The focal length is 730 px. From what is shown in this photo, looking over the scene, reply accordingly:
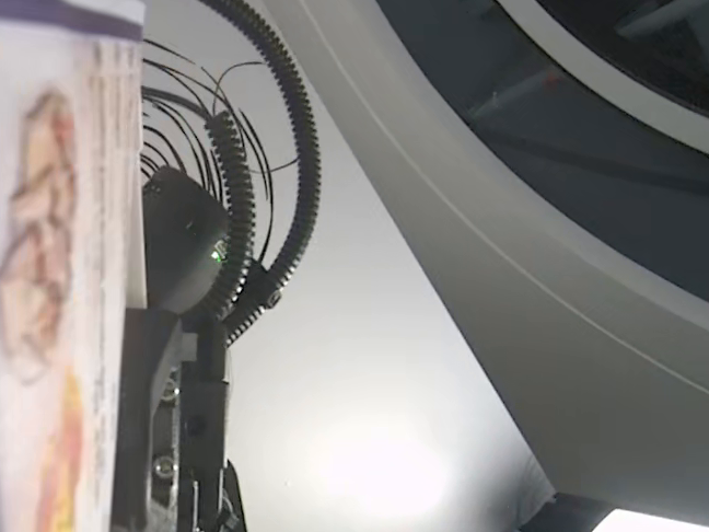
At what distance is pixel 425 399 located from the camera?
3.011ft

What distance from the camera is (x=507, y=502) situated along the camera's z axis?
96.0 centimetres

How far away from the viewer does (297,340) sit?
84.6 cm

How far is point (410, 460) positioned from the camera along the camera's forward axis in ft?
2.951

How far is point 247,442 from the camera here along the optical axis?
801 mm

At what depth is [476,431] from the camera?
947mm
